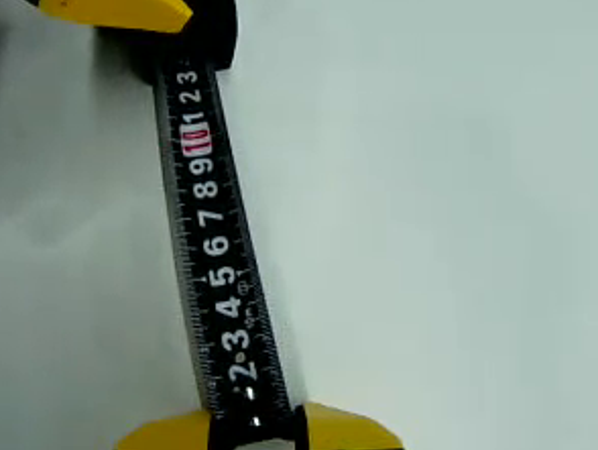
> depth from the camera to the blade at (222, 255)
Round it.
5 inches
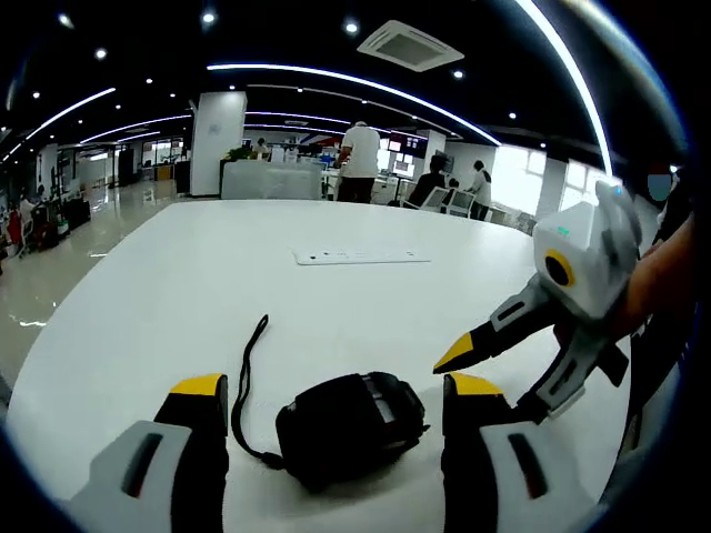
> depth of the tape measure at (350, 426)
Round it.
3 inches
